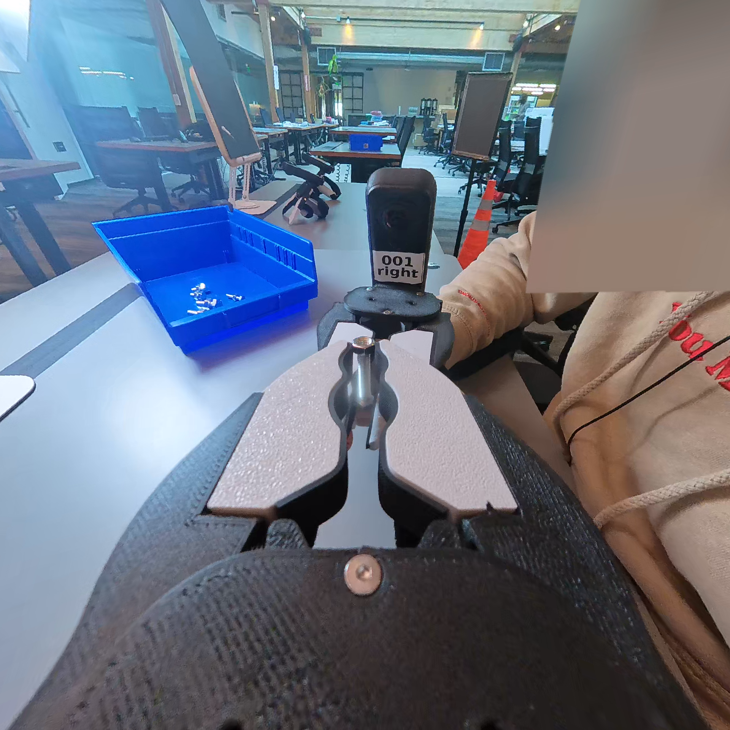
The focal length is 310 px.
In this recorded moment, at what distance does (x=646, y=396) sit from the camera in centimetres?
22.3

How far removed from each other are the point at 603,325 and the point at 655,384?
0.062 m

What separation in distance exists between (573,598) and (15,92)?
6.475 meters

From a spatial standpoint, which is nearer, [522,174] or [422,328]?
[422,328]

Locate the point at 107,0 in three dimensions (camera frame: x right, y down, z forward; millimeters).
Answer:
(-3487, -4938, 4146)

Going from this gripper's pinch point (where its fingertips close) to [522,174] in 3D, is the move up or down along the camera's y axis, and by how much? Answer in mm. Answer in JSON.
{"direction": "up", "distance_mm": 1895}

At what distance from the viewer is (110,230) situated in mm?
483

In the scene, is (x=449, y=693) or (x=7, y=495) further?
(x=7, y=495)

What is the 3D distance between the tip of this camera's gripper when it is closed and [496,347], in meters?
0.298

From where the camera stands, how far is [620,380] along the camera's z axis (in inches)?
9.52

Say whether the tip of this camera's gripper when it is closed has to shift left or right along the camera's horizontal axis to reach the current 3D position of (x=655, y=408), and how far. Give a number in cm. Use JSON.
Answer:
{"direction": "right", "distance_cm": 20.5}

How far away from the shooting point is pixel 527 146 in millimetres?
2972

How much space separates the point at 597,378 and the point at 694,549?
4.71 inches

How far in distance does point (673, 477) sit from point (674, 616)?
0.082m

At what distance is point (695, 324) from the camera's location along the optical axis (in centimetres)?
20.4

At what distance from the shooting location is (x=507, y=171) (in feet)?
11.519

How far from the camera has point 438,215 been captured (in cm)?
382.5

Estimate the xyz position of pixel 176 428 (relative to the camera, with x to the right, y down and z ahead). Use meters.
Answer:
(-0.183, 0.062, 0.298)

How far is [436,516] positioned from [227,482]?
0.046m

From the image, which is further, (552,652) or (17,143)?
(17,143)

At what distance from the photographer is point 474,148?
1.545 metres

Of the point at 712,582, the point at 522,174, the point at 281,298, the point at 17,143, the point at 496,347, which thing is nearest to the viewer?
the point at 712,582

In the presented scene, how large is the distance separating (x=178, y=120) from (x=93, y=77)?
132.4 cm

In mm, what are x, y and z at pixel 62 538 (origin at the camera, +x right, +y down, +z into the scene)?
(-216, 124, 218)

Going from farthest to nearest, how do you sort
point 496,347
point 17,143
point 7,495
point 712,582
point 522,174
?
point 17,143 → point 522,174 → point 496,347 → point 7,495 → point 712,582

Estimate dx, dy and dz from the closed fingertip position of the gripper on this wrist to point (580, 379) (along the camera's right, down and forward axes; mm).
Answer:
(190, 22, 125)

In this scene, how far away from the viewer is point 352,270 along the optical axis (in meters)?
0.614
